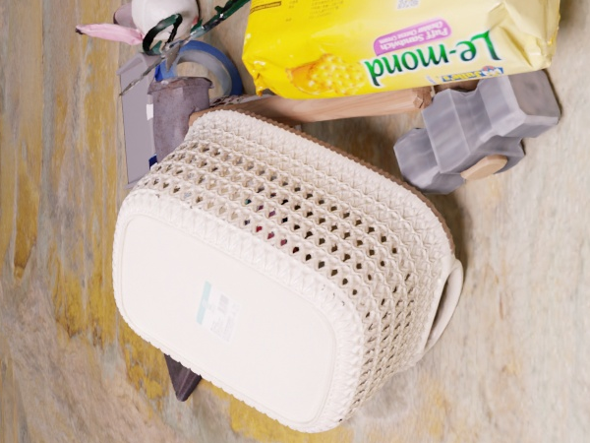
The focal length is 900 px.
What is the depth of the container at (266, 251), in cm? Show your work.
Edges: (138, 181), (425, 353)
True size across the view ~ 24.9 cm
Size in pixels = sqrt((425 - 138)**2 + (353 - 181)**2) = 335 px
Distance from the camera = focal length * true size / size in pixels = 900 * 24.9 / 335 = 66.9 cm
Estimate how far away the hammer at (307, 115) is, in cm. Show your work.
Edges: (151, 99), (427, 104)
True size across the view ~ 22.5 cm
Size in pixels = sqrt((427 - 151)**2 + (104 - 99)**2) = 276 px
Distance from the camera = focal length * true size / size in pixels = 900 * 22.5 / 276 = 73.4 cm
